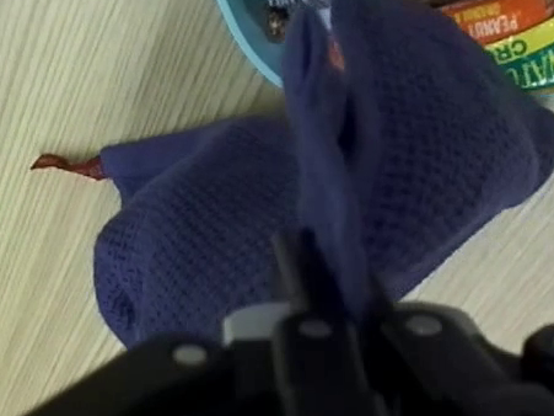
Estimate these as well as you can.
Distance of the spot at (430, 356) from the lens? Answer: 12.1 centimeters
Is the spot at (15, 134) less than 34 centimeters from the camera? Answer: no
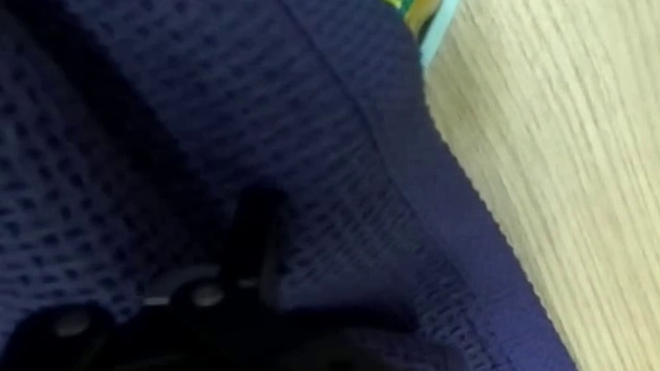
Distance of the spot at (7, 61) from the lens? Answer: 12.4 centimeters
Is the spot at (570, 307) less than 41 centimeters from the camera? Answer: yes
